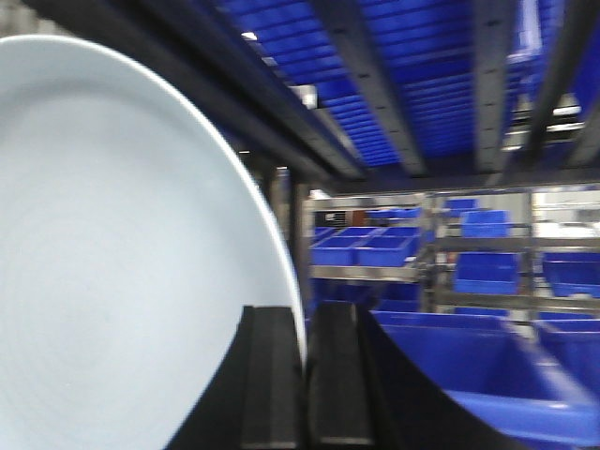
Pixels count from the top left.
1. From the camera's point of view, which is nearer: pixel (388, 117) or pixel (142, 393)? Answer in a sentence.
That would be pixel (142, 393).
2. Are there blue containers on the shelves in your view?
Yes, there are several blue containers on the shelves.
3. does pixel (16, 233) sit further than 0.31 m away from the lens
No
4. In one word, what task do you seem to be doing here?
Picking
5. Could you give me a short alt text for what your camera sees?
A smooth, pale rounded object looms close to the camera in front of metal shelving stocked with blue bins.
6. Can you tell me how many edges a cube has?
A cube has 12 edges.
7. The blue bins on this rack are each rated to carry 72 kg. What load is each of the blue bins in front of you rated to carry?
Each blue bin is rated to carry 72 kg.
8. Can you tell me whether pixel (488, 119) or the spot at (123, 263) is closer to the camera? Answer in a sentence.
The spot at (123, 263) is in front.
